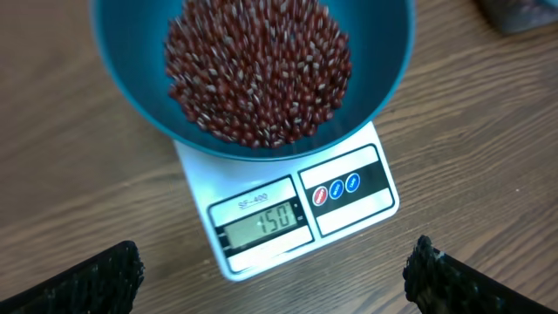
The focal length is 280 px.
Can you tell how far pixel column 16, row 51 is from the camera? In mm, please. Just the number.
230

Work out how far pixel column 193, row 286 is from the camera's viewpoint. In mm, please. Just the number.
221

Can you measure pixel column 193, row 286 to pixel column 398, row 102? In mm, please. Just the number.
236

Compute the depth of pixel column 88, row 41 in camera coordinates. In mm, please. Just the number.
238

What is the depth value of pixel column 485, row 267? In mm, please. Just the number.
249

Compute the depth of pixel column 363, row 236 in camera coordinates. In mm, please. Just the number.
240

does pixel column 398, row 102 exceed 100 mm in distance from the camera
yep

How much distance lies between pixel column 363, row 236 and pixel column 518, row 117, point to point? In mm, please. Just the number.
196

